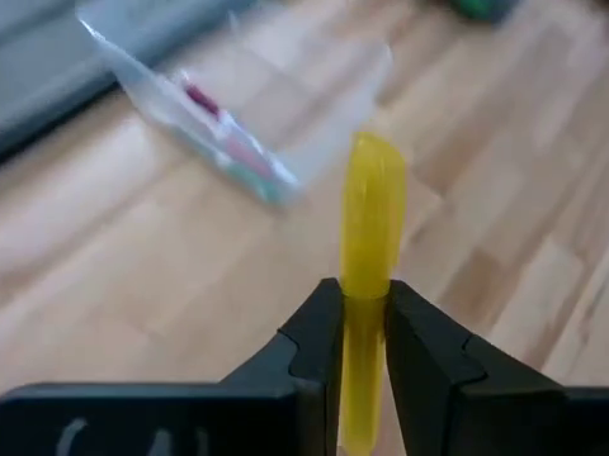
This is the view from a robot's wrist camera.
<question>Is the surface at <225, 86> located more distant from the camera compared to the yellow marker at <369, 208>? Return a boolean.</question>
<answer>True</answer>
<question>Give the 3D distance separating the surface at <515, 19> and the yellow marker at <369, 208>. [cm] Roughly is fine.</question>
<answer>I get 49 cm.</answer>
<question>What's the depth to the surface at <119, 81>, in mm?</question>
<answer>Its depth is about 351 mm.</answer>
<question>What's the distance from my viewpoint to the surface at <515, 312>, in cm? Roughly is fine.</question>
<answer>Its depth is about 30 cm.</answer>
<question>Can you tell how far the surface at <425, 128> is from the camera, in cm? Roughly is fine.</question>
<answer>I'd say 37 cm.</answer>
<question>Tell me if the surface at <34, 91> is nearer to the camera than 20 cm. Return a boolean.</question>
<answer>False</answer>
